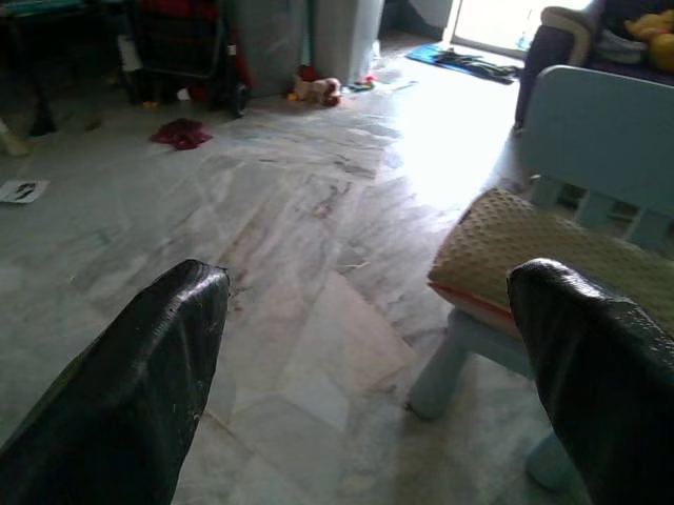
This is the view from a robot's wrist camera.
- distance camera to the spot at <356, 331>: 108 cm.
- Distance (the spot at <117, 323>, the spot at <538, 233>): 77 cm.
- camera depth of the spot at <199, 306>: 8 cm.
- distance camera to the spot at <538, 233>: 74 cm.
